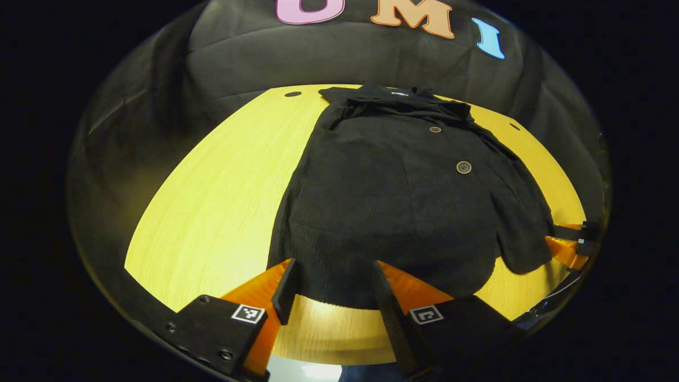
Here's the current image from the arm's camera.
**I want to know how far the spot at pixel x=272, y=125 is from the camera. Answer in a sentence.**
The camera sees the spot at pixel x=272, y=125 at a depth of 31.2 cm.

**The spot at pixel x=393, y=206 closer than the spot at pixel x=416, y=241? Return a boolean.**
False

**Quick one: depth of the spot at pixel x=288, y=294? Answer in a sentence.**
The picture puts the spot at pixel x=288, y=294 at a depth of 10.1 cm.

